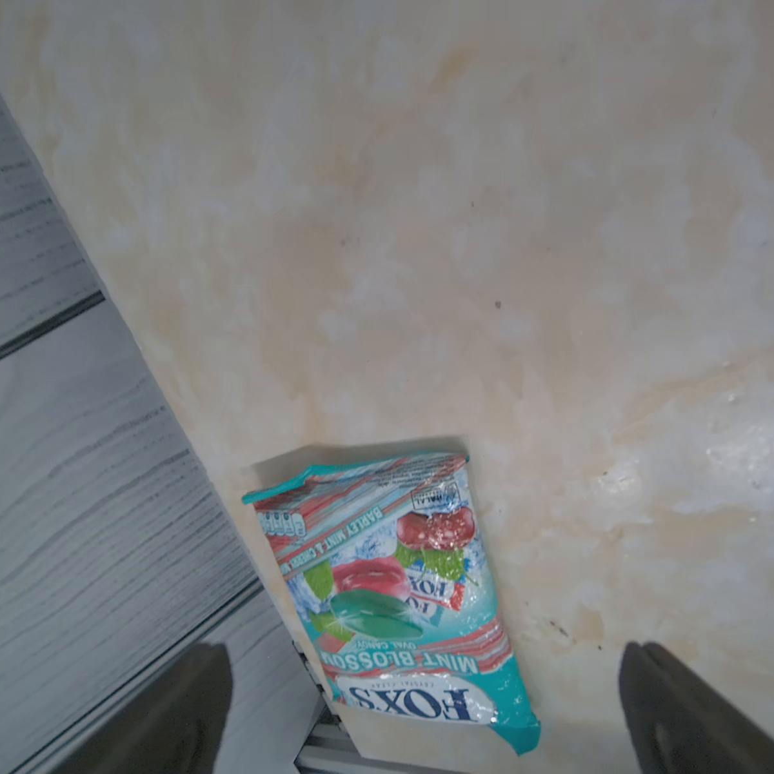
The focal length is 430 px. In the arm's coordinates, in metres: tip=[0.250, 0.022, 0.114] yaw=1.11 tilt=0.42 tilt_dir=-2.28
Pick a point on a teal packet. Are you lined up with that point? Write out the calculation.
Teal packet: at (373, 527)
Spot straight below the gripper: (510, 449)
Gap right in the picture ≈ -0.056 m
Gap up in the picture ≈ -0.039 m
Picture right, in the arm's axes = (cos(yaw), sin(yaw)) = (cos(1.11), sin(1.11)) = (0.445, 0.896)
Picture up, in the arm's axes = (-sin(yaw), cos(yaw)) = (-0.896, 0.445)
Move = gap right × picture right + gap up × picture up = -0.056 × (0.445, 0.896) + (-0.039) × (-0.896, 0.445) = (0.010, -0.068) m
Goal = tip + move = (0.250, 0.022) + (0.010, -0.068) = (0.260, -0.046) m
Distance to move = √(0.010² + (-0.068)²) = 0.069 m
Lined up (within 0.02 m)? 0.069 ≥ 0.02, so no
